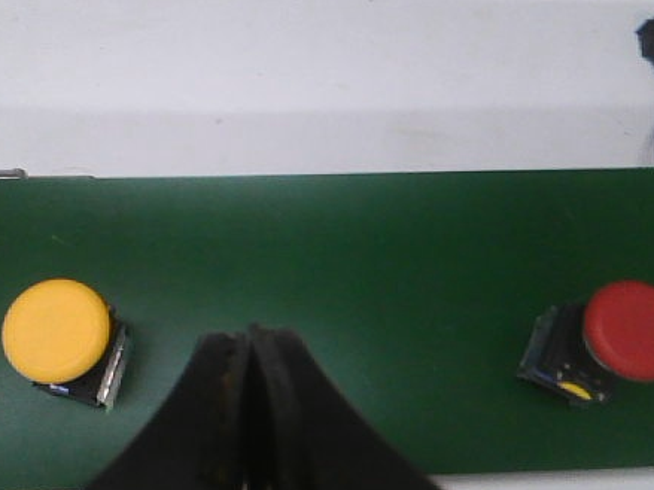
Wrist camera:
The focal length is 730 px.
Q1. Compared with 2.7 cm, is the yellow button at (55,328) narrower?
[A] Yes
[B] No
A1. B

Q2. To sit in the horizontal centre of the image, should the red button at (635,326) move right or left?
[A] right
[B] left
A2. B

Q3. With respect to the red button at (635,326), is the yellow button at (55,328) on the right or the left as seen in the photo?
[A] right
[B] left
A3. B

